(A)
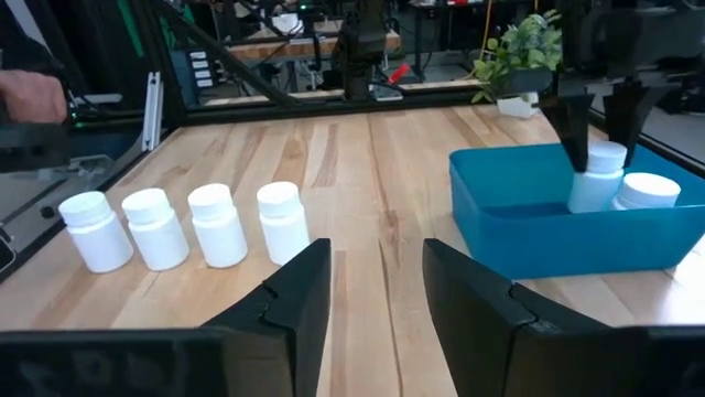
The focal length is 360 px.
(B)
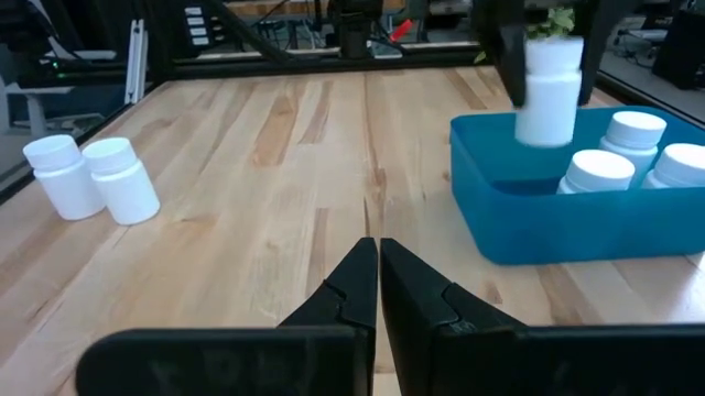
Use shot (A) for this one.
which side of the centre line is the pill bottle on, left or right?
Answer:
Left
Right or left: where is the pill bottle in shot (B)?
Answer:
Right
